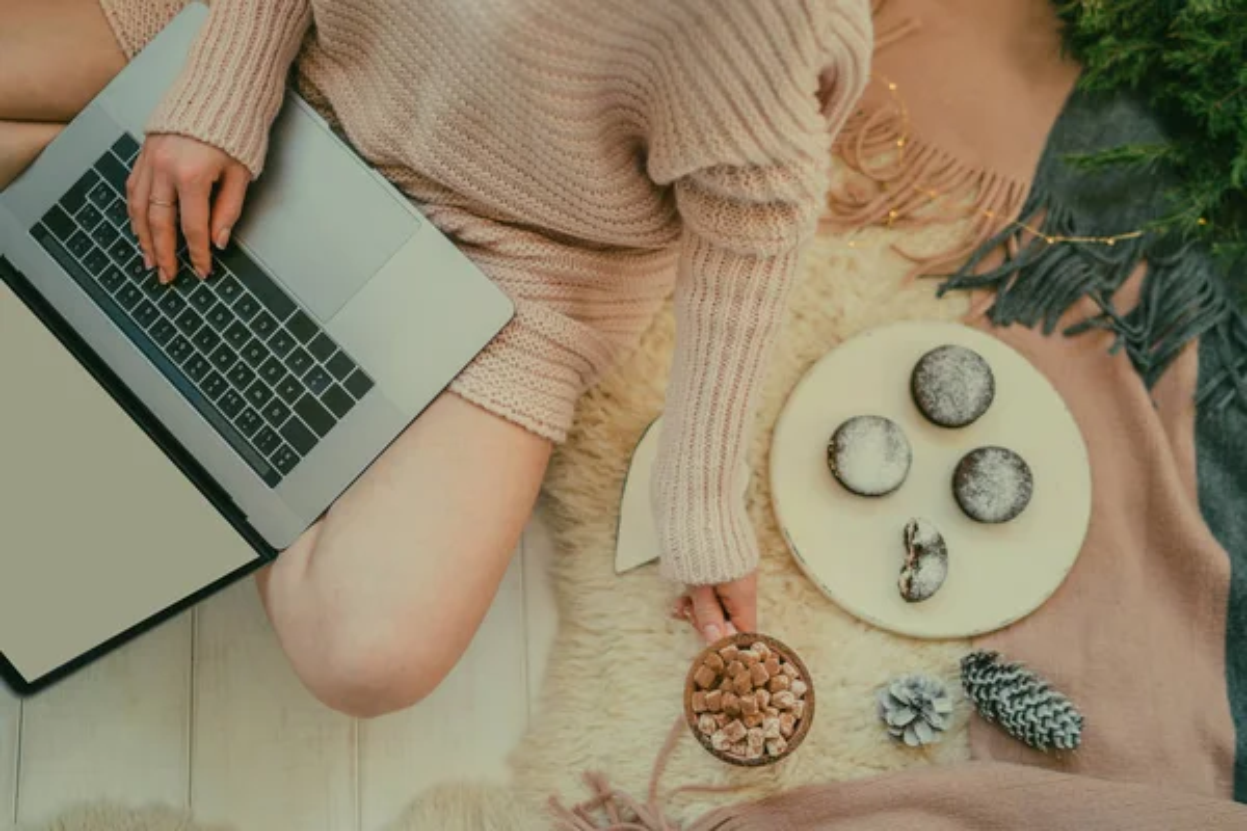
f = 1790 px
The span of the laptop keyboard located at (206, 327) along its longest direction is 27 cm.
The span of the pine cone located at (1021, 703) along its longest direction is 12 cm.
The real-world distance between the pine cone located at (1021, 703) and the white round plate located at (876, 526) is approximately 19 cm.
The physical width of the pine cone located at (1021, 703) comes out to 5 cm.
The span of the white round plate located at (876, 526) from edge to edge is 29 cm.
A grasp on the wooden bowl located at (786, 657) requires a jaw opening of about 11 cm.
